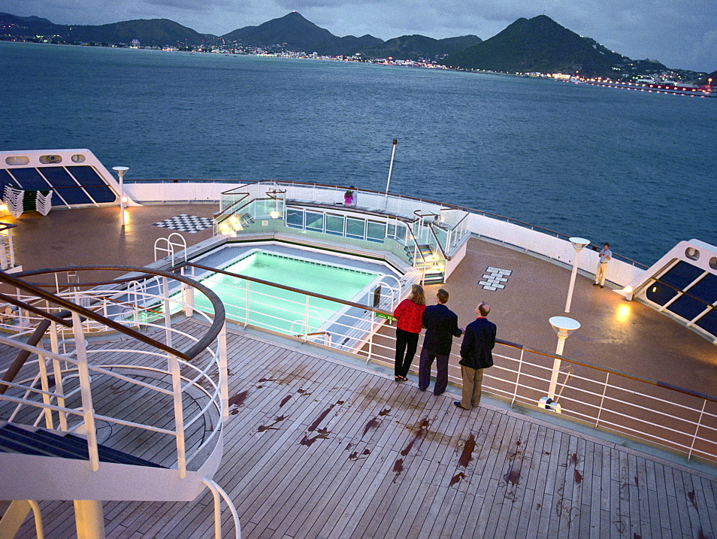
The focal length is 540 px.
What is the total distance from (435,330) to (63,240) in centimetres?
1266

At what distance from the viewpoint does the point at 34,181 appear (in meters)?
17.1

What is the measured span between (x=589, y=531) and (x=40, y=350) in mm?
4128

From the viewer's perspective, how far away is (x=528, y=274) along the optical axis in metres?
15.2

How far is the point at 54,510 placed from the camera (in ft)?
13.3

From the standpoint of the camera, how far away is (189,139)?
1976 inches

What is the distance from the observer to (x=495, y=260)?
16153mm

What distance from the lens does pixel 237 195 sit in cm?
1700

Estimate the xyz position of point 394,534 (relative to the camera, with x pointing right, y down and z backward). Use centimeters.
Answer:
(28, 202, -412)

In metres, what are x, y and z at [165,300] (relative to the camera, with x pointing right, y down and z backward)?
(-1.65, 0.26, -4.62)

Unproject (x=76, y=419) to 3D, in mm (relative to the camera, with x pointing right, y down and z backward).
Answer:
(-2581, 1368, -4959)

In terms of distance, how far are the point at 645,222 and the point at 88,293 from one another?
35.3 meters

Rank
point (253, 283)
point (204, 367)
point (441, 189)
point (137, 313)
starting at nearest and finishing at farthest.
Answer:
point (204, 367)
point (137, 313)
point (253, 283)
point (441, 189)

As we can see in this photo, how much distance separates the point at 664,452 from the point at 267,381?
162 inches

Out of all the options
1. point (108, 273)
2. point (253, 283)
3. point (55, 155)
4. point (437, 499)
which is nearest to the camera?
point (437, 499)

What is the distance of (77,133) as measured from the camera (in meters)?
48.1

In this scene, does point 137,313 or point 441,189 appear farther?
point 441,189

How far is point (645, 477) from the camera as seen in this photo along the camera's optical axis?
490cm

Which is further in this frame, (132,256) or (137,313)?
(132,256)

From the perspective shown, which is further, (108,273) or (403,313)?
(108,273)

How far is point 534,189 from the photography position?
4052 centimetres

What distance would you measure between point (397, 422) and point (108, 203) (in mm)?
15969

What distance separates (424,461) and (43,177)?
1710 cm
